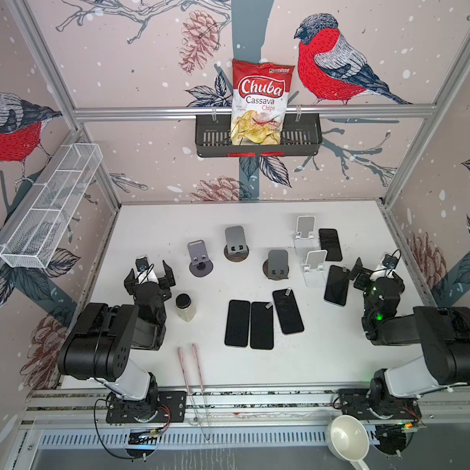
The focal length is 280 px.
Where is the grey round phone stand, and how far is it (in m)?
(201, 266), 1.024 m
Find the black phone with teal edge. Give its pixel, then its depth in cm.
(334, 295), 95.0 cm
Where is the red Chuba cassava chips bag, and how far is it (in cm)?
(257, 116), 87.4 cm
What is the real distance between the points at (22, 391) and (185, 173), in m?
0.844
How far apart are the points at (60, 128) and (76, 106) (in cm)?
9.2
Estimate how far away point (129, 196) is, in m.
1.248
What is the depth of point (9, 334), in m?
0.703
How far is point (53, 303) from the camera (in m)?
0.877
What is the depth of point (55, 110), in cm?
88.8
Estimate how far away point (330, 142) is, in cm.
107.4
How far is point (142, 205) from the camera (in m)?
1.264
